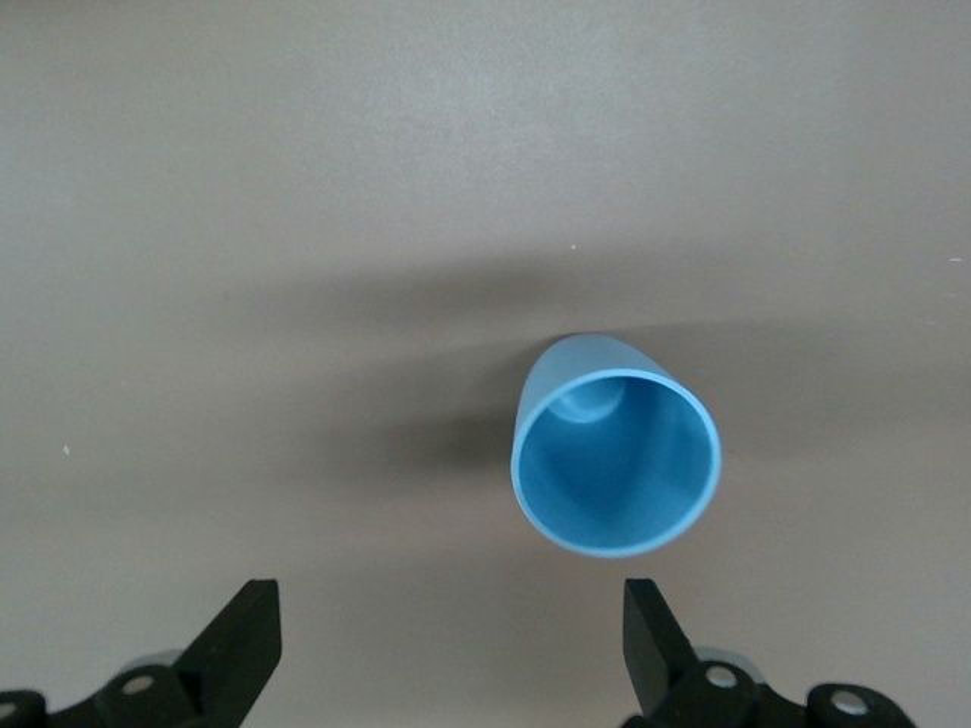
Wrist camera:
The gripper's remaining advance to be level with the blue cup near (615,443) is 14.1 cm.
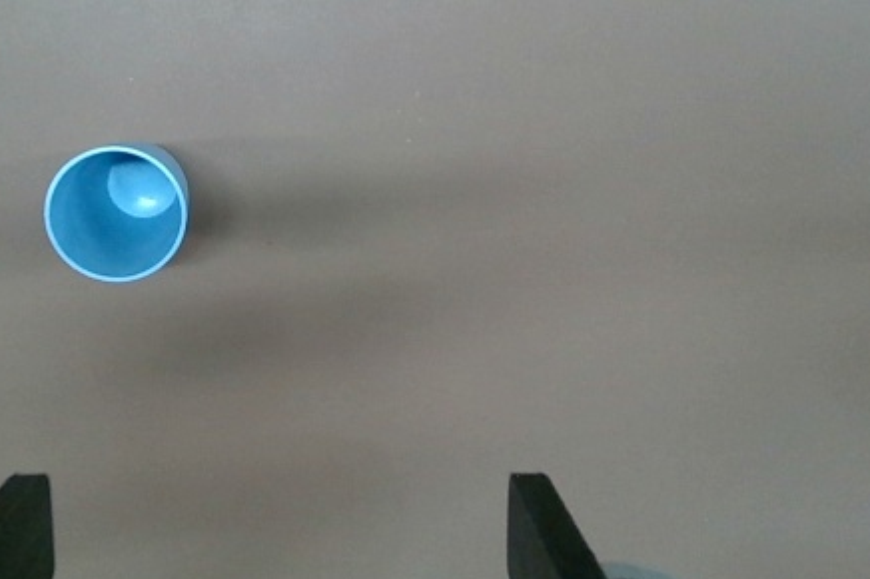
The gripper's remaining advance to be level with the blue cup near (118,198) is 36.3 cm.
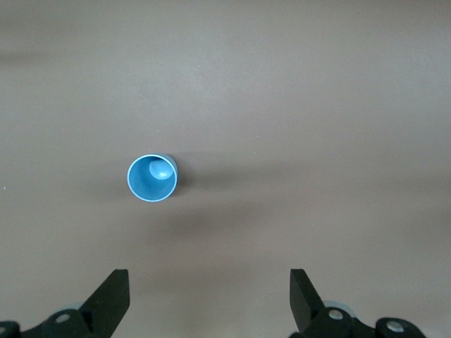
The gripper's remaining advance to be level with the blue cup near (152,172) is 36.8 cm.
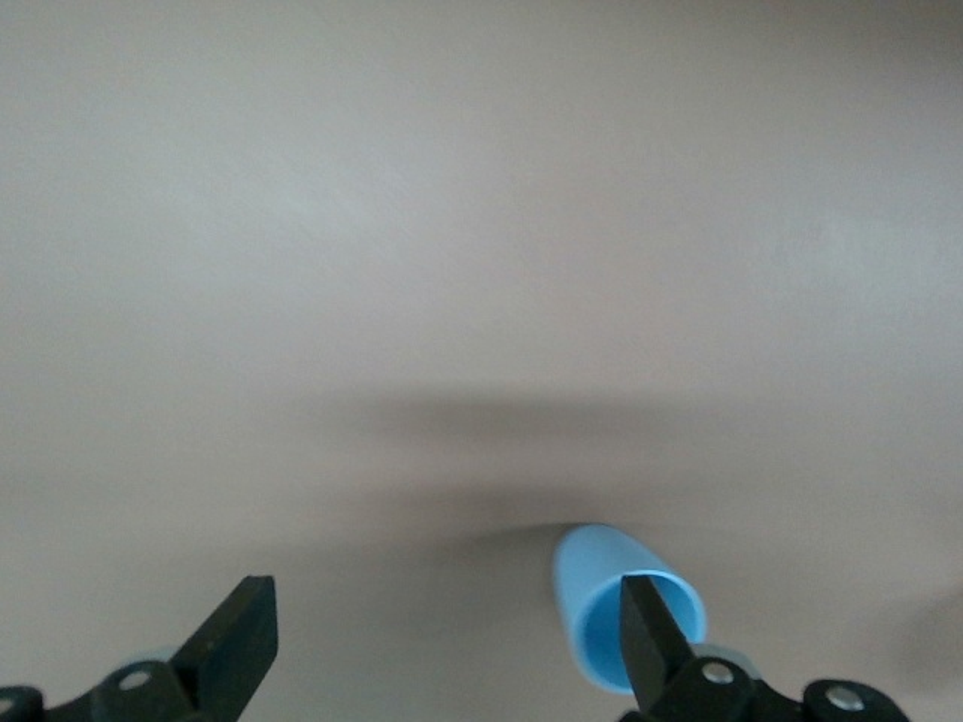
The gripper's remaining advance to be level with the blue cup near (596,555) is 19.7 cm.
